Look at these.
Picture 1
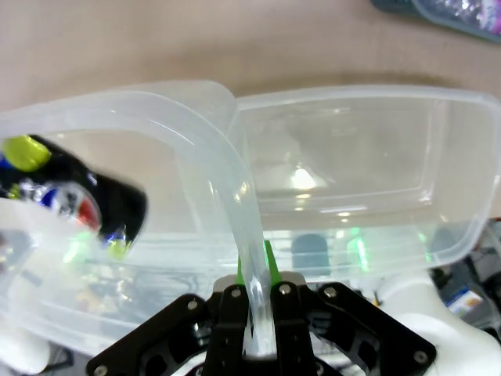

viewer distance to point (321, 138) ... 322 millimetres
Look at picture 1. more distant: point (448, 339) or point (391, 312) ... point (391, 312)
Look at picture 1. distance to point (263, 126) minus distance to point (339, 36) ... 64 millimetres
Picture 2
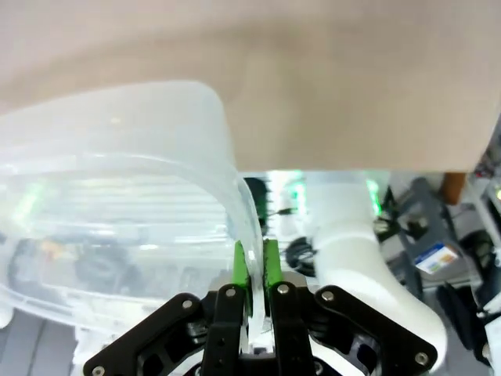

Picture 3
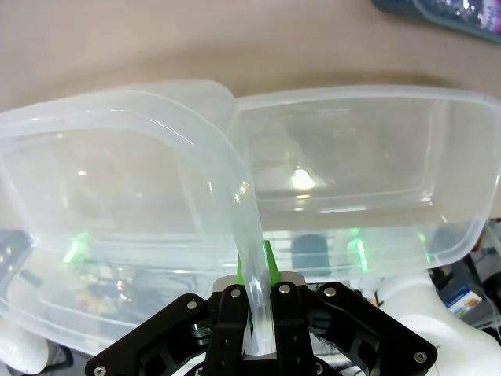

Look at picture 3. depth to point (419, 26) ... 239 millimetres
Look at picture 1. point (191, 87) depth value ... 296 millimetres
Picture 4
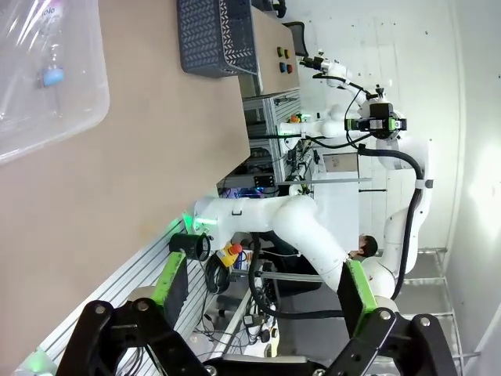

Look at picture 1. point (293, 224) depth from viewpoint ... 395 millimetres
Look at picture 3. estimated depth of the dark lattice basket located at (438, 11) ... 206 millimetres
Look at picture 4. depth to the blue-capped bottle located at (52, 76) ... 338 millimetres
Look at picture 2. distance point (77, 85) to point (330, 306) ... 352 millimetres
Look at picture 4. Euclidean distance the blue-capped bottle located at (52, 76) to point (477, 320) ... 3636 millimetres
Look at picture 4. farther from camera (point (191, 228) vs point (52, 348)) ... point (191, 228)
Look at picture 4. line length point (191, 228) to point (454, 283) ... 3701 millimetres
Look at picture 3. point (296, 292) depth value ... 105 millimetres
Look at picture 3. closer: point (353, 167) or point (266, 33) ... point (266, 33)
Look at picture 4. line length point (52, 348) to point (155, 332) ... 592 millimetres
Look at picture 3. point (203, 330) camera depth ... 97 millimetres
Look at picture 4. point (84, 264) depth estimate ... 408 millimetres
